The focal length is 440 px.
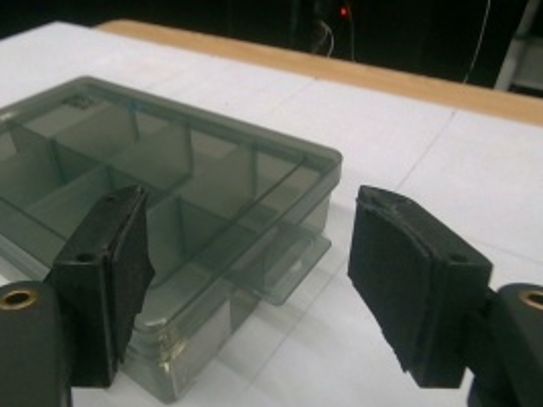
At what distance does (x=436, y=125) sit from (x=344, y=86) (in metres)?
0.092

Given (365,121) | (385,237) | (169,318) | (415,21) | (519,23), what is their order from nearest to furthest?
(385,237) < (169,318) < (365,121) < (519,23) < (415,21)

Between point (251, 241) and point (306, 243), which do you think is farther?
point (306, 243)

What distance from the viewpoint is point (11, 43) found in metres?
0.500

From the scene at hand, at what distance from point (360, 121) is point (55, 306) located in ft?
1.016

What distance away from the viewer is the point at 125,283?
0.261ft

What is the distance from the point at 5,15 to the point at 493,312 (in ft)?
3.513

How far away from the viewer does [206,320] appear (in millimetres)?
152

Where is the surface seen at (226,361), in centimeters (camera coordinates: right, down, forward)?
(-1.8, 6.4, 17.7)

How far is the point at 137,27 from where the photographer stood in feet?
2.001

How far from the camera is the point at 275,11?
1614mm

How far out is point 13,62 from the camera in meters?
0.450

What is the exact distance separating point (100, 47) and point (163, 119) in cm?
28.4

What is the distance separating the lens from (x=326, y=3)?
6.153ft

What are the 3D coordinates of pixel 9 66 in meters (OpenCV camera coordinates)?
(-0.279, -0.147, 0.439)

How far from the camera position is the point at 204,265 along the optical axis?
15.4 centimetres

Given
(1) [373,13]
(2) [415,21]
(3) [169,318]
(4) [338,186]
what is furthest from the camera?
(1) [373,13]

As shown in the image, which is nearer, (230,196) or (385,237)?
(385,237)

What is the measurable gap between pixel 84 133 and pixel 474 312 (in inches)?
9.39

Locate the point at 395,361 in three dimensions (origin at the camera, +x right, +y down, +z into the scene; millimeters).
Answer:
(49, 63, 182)

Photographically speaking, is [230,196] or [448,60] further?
[448,60]

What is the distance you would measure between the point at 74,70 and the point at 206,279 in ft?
1.228

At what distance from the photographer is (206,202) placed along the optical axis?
0.715 feet
